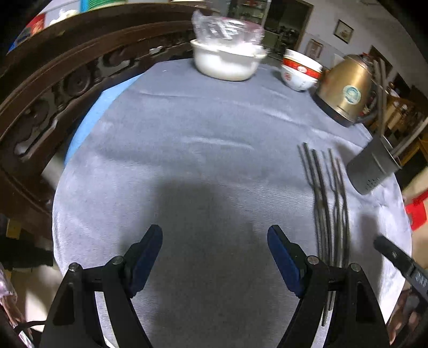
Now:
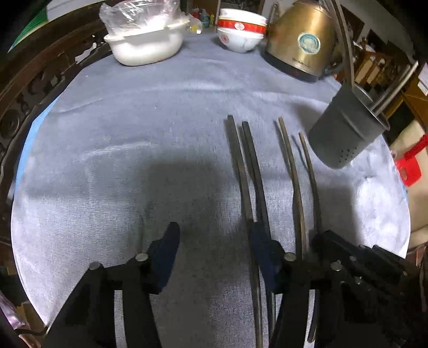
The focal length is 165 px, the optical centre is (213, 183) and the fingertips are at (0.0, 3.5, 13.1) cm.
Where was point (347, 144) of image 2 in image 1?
[372, 175]
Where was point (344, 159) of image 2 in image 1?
[369, 187]
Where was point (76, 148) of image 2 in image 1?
[163, 129]
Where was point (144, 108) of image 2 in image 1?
[231, 117]
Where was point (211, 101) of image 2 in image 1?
[286, 129]
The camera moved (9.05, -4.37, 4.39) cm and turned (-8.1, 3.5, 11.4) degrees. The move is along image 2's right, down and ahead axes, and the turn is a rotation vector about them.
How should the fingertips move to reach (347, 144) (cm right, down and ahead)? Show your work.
In image 1: (372, 175)
Lens distortion: too large to triangulate
Estimated depth: about 13.8 cm
Right of the camera: about 15.4 cm
Down from the camera: about -4.5 cm
From the fingertips = (right, down, depth) - fingertips = (15.4, -4.5, 13.8) - (0.0, 3.5, 13.1) = (15.4, -8.0, 0.7) cm
Between the fingers? no
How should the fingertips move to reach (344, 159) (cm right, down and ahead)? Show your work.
In image 1: (369, 187)
Lens distortion: too large to triangulate
Estimated depth: about 15.8 cm
Right of the camera: about 16.7 cm
Down from the camera: about -3.0 cm
From the fingertips = (right, down, depth) - fingertips = (16.7, -3.0, 15.8) - (0.0, 3.5, 13.1) = (16.7, -6.5, 2.7) cm
Between the fingers? no
